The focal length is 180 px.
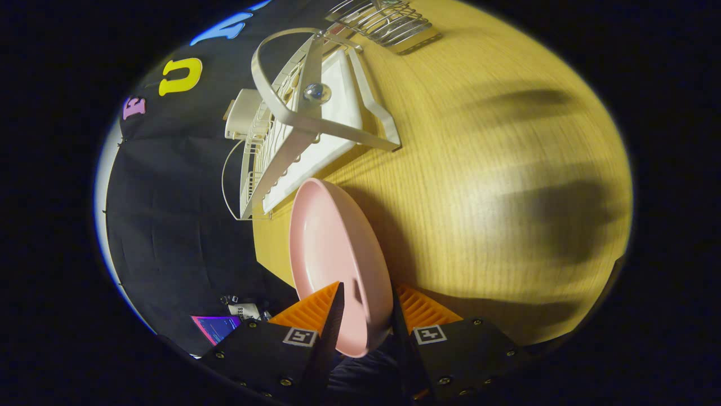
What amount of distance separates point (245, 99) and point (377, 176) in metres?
0.619

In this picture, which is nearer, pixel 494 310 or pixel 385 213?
pixel 494 310

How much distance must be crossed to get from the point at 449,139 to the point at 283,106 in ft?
0.339

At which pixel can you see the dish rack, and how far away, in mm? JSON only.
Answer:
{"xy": [304, 118], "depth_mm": 77}

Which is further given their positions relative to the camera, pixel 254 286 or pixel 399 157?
pixel 254 286

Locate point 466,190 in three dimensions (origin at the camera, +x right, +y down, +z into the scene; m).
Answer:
(0.062, -0.014, 0.102)

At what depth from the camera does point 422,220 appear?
125 millimetres

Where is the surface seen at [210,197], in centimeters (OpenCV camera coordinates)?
(-90.4, -8.9, 78.4)

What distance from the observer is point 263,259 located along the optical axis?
53.5 centimetres

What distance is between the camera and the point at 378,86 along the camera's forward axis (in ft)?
0.498

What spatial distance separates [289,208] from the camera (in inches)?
12.29

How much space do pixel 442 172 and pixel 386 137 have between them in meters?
0.064

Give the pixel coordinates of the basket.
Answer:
(383, 22)

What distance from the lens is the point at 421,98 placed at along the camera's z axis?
0.119 metres

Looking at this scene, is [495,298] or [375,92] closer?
[495,298]

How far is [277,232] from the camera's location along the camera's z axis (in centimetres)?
37.8

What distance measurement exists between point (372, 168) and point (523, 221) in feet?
0.422

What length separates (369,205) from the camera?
163 mm

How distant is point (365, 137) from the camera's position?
11.1 centimetres
